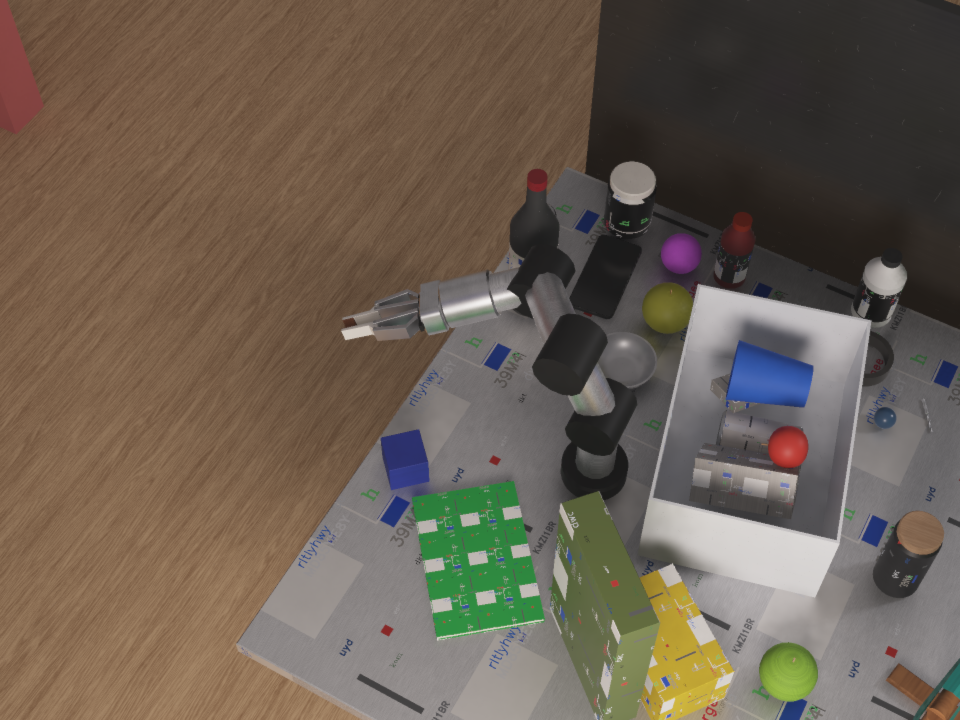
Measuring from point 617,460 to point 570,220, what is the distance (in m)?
0.494

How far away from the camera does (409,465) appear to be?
2.155m

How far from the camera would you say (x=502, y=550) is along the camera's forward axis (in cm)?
213.2

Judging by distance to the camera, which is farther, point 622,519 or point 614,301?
point 614,301

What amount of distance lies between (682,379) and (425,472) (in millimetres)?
442

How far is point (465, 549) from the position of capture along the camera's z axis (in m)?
2.132

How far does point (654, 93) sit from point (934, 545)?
3.007 ft

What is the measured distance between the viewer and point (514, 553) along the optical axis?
6.985 ft

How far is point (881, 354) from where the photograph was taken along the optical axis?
233.9cm

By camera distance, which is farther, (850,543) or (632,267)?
(632,267)

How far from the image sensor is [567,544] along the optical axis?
1860 millimetres

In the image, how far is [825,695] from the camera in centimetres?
202.2

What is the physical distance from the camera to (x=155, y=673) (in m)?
2.726

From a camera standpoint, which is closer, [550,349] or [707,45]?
[550,349]

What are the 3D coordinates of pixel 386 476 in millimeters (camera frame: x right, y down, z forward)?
(-141, 176, 2212)

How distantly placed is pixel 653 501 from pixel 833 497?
29.5 cm

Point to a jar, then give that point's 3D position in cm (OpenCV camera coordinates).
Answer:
[630,200], at (24.5, -26.0, 238.6)

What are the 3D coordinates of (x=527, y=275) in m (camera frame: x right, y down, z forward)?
(0.069, -0.123, 2.128)
